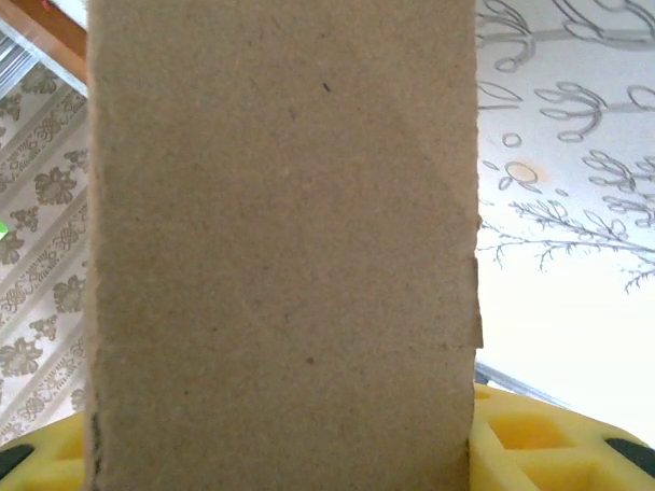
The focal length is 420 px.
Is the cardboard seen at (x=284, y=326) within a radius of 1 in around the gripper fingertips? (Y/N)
N
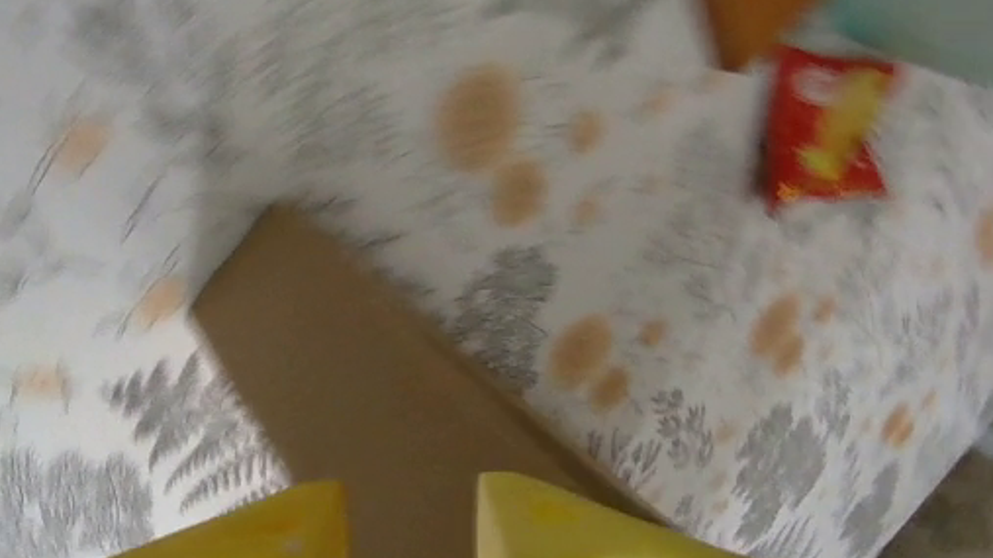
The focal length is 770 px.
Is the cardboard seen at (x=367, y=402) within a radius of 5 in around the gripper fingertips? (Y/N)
Y
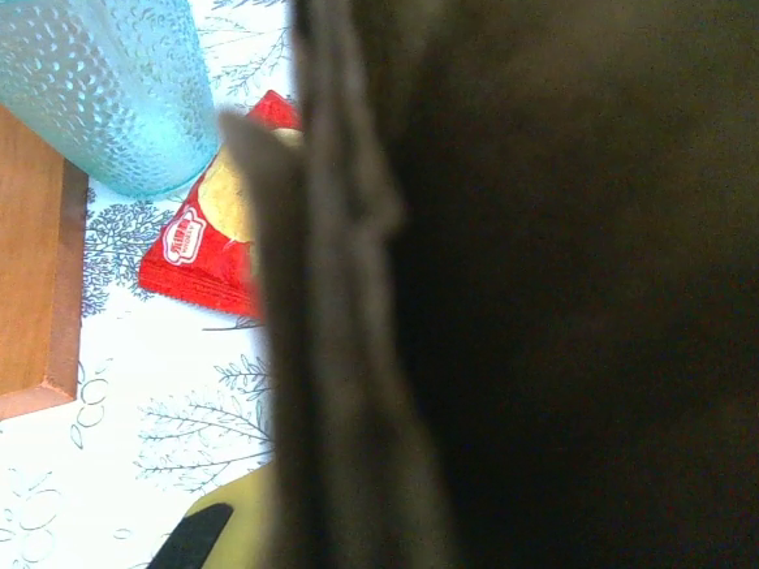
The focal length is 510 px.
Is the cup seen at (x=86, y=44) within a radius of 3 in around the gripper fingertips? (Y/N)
N
